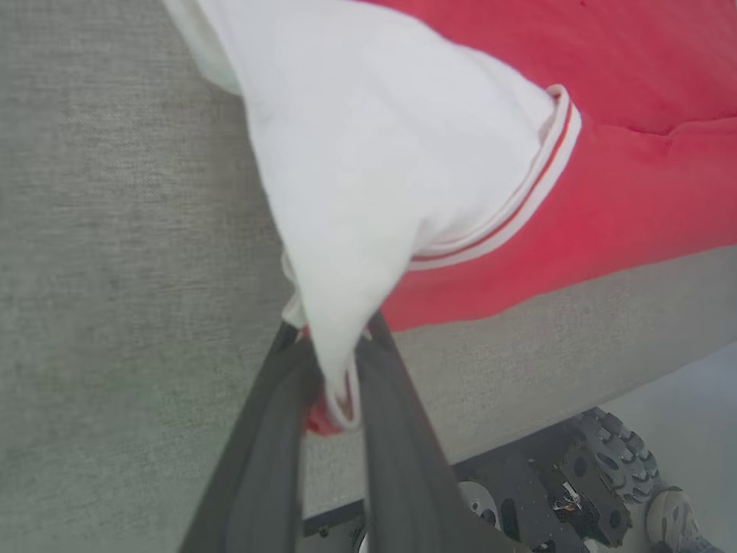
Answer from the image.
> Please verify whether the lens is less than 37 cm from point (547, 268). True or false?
true
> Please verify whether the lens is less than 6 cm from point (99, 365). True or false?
false
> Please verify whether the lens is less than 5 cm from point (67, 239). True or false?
false
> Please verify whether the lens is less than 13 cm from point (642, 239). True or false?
false
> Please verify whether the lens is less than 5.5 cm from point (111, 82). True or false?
false
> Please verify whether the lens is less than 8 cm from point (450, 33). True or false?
false
